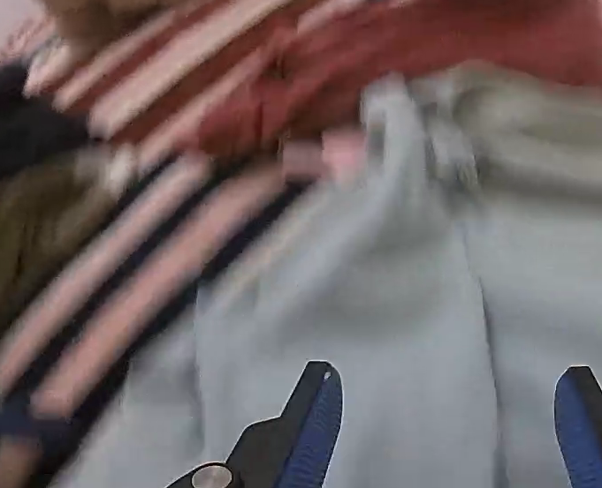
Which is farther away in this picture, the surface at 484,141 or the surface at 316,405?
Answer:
the surface at 484,141
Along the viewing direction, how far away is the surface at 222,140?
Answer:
approximately 357 millimeters
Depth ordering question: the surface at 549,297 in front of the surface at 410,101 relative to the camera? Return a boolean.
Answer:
true
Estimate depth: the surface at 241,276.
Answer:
approximately 311 millimeters
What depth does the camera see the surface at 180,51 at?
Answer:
approximately 570 millimeters
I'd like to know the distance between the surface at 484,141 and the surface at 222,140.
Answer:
approximately 175 millimeters
